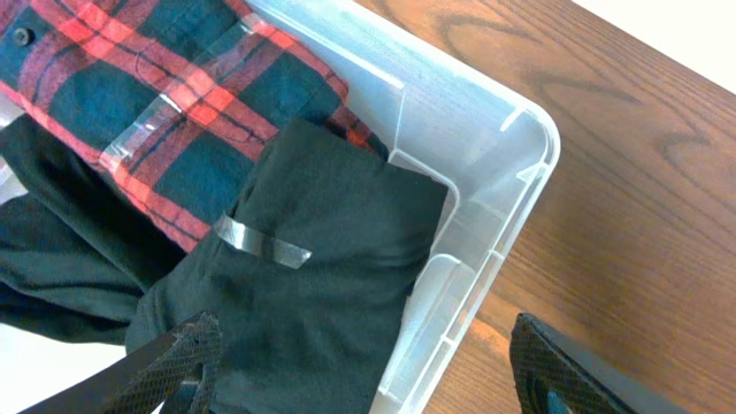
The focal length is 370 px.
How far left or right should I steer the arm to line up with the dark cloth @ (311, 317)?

Best guess: 29 mm to the left.

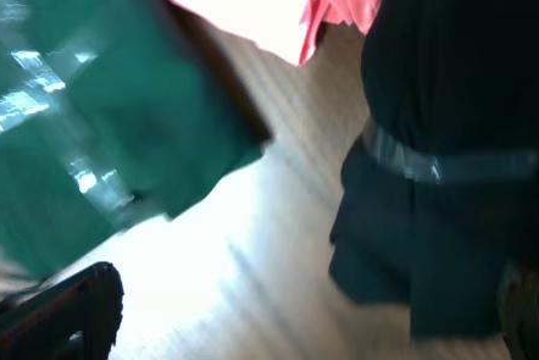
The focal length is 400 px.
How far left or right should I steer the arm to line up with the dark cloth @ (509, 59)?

Best guess: 85 mm to the right.

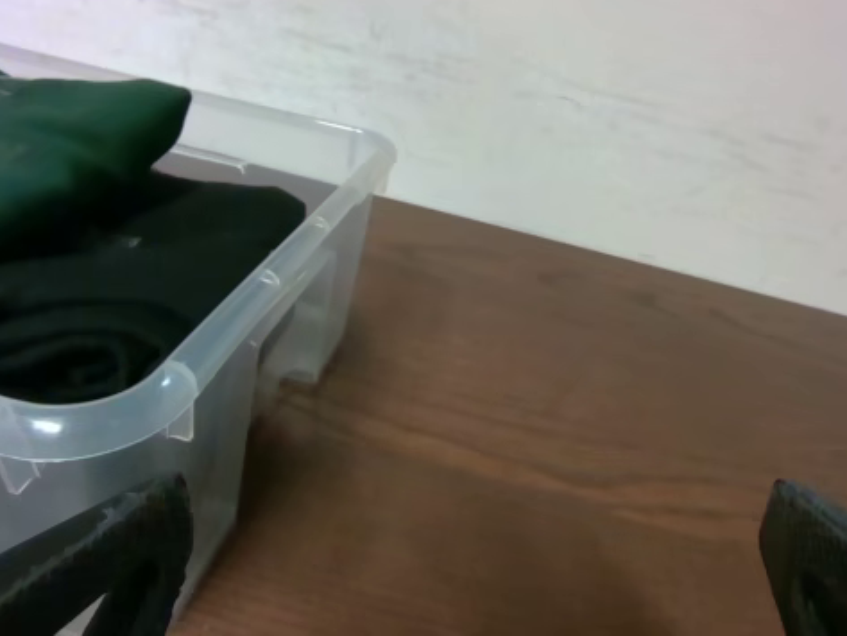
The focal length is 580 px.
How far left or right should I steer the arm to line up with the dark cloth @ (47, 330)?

Best guess: 133 mm to the left.

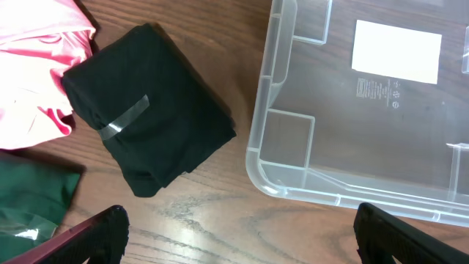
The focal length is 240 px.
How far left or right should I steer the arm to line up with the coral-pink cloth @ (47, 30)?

Best guess: 215 mm to the left.

